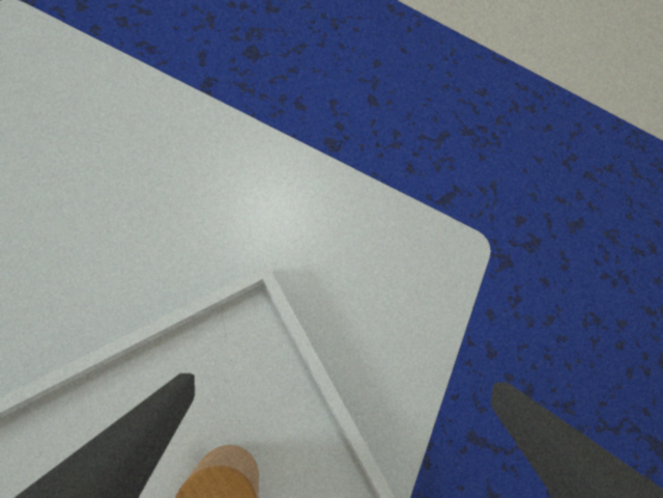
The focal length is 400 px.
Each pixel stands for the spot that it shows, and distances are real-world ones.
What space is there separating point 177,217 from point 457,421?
19.6 centimetres

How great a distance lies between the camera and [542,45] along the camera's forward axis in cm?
164.2

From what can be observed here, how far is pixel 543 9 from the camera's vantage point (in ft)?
5.609

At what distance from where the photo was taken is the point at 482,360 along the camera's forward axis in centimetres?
23.2

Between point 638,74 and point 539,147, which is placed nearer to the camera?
point 539,147

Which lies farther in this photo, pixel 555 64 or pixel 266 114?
pixel 555 64

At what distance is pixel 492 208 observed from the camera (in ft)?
0.872

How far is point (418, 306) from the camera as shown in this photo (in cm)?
23.6

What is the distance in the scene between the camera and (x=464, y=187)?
267 millimetres

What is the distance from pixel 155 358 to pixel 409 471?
144 millimetres

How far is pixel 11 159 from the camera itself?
0.223m

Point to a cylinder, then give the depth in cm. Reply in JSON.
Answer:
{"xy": [223, 475], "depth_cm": 14.7}

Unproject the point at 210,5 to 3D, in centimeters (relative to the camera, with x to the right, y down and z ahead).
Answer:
(-8.5, -17.2, 27.9)

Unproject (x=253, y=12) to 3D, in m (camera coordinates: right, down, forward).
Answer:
(-0.056, -0.169, 0.283)

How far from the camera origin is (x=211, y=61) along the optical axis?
0.265 m

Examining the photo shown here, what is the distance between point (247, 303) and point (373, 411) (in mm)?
90

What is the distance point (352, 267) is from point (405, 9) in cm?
21.5

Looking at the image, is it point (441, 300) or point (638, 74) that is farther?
point (638, 74)
